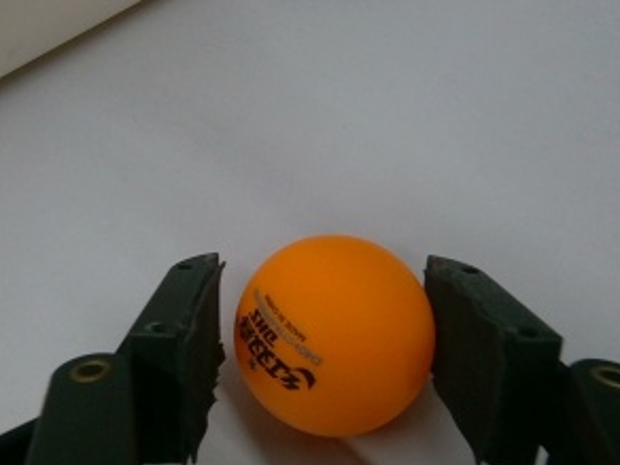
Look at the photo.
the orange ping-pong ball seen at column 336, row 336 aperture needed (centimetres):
3
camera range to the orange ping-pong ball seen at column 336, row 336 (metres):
0.07
